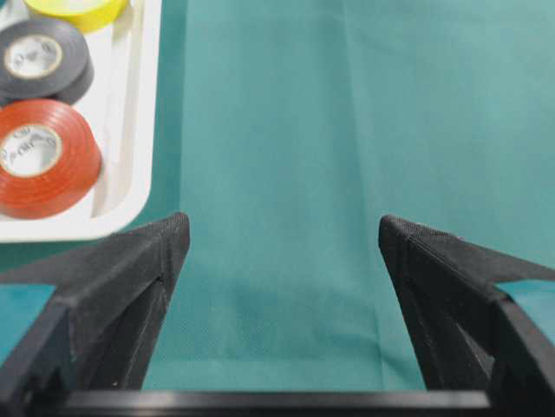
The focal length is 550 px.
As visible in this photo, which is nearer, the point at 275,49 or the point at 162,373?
the point at 162,373

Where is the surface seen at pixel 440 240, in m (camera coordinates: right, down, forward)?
(0.040, 0.008, 0.129)

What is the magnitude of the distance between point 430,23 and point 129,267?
36.9 cm

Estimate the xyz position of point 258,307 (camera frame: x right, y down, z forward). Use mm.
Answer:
(-5, 57, 308)

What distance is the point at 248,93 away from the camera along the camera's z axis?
0.379 m

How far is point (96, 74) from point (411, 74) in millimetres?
222

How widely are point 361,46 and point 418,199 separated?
0.426ft

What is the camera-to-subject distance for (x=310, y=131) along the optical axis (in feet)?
1.201

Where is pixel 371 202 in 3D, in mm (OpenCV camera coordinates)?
(64, -1, 343)

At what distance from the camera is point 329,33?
41.0 cm

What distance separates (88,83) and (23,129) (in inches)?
2.27

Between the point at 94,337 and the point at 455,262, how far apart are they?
7.3cm

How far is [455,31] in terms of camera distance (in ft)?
1.368

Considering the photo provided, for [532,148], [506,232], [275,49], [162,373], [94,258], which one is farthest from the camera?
[275,49]

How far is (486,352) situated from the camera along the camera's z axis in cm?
9.6

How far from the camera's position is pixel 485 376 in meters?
0.119

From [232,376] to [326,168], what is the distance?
0.142 meters

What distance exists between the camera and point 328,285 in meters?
0.316

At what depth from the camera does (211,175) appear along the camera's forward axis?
34.6 cm

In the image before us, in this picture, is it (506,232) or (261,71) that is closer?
(506,232)

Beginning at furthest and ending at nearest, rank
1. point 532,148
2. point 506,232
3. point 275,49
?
point 275,49
point 532,148
point 506,232

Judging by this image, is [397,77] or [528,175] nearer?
[528,175]

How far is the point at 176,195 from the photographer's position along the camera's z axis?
338 millimetres
